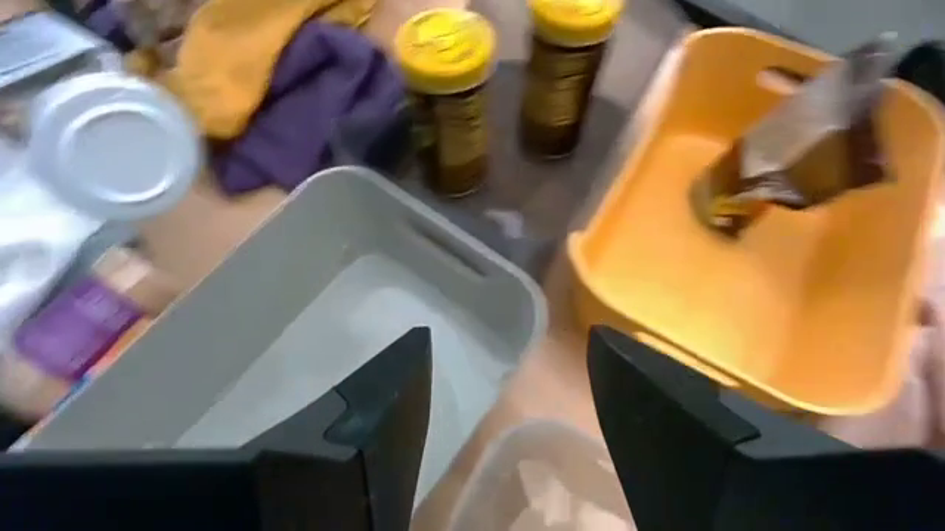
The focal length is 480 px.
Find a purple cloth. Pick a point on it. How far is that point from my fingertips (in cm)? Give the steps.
Where the fingertips would meet: at (514, 346), depth: about 10.9 cm
Purple cloth: at (335, 83), depth: about 33.2 cm
Ahead = object depth - fingertip depth = 33.2 - 10.9 = 22.3 cm
Right of the fingertips: about -10.2 cm
Down from the fingertips: about -14.5 cm
Distance = sqrt(ahead^2 + right^2 + down^2) = sqrt(22.3^2 + (-10.2)^2 + (-14.5)^2) = 28.5 cm
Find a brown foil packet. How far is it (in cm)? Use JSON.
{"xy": [805, 157], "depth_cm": 24.5}
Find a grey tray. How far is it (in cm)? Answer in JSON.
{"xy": [356, 270], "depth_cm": 30.9}
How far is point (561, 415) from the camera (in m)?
0.272
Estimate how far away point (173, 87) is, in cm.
31.6
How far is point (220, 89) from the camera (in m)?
0.326
